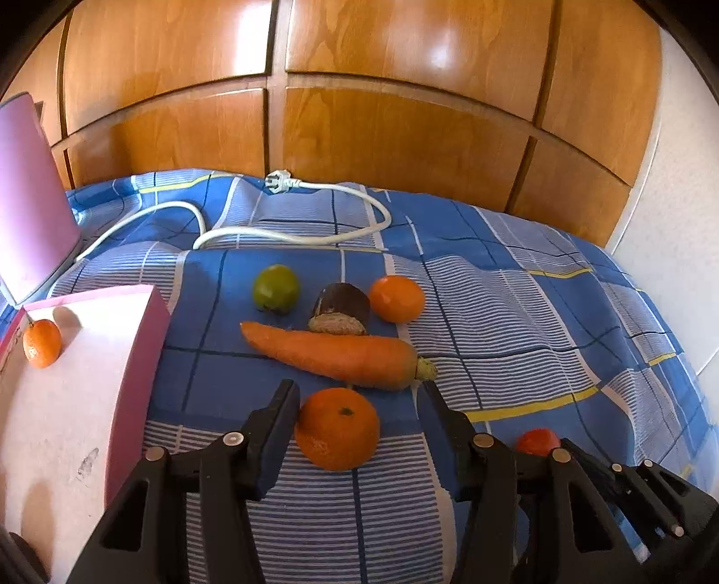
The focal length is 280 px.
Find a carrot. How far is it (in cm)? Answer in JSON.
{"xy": [368, 361], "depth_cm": 14.3}
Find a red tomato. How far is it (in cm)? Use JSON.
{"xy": [540, 440], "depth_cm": 12.0}
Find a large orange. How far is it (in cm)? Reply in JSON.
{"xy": [338, 424], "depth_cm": 10.8}
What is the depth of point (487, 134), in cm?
31.3
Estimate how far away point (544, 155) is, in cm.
33.0
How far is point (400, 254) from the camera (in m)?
0.252
